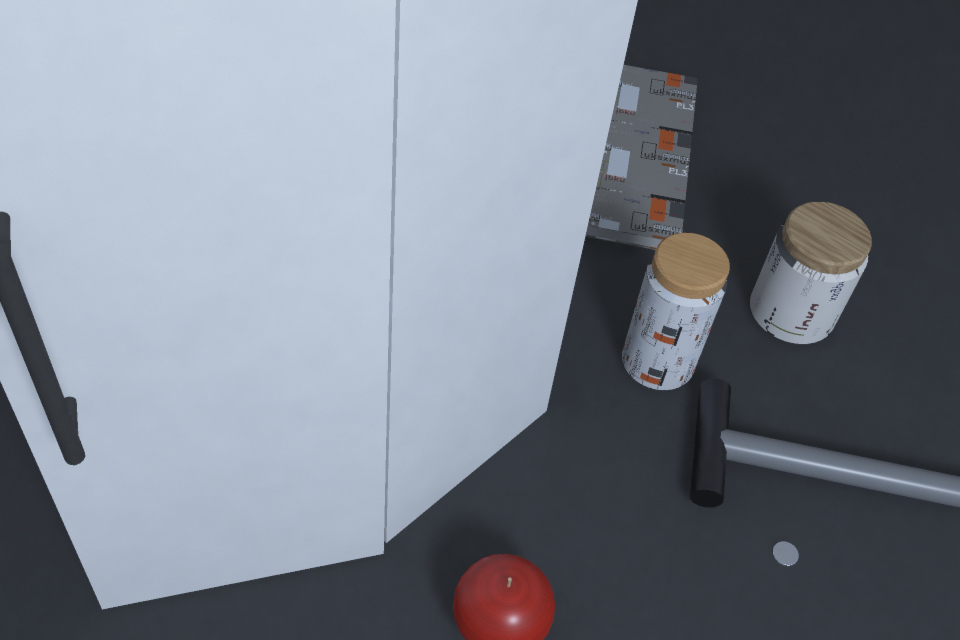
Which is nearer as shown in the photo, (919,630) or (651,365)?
(919,630)

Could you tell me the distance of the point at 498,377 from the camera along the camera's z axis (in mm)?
835

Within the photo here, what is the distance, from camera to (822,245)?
37.46 inches

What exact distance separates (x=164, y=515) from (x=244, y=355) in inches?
6.80

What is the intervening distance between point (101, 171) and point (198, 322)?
0.12 m

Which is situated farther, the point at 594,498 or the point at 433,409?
the point at 594,498

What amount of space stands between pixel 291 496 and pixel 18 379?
0.22m

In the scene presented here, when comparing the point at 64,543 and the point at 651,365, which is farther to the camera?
the point at 651,365

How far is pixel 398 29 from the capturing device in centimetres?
49.6

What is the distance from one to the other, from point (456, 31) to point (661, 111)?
69.2 cm

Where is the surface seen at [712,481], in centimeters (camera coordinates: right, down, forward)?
(18.4, 12.8, 90.2)

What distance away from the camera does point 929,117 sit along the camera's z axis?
4.055 feet

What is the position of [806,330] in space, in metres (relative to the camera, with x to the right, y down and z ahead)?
(0.288, 0.009, 1.006)

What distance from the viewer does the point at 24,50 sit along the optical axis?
44.5cm

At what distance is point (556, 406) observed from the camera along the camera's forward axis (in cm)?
96.7

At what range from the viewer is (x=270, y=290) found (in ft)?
1.95

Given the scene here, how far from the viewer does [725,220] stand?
1.12 metres
